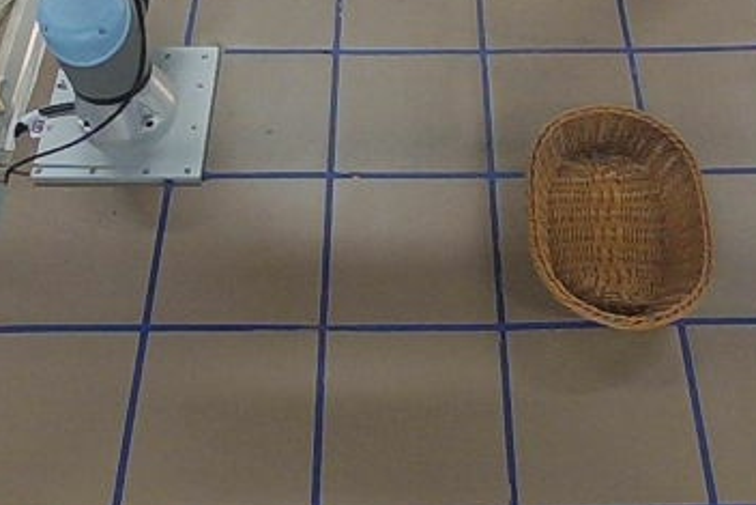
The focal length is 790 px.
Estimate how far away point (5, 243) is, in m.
1.126
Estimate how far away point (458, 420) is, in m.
1.000
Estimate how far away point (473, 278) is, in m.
1.098
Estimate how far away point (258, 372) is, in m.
1.033
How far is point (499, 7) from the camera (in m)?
1.350
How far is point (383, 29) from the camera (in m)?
1.325
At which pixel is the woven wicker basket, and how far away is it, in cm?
(619, 196), 114.1 cm
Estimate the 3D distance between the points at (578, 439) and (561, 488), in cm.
6.5
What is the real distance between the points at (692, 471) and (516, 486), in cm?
21.9
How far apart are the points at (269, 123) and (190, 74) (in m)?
0.160
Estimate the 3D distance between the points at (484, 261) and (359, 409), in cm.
26.9
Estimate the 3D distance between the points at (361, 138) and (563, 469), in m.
0.562
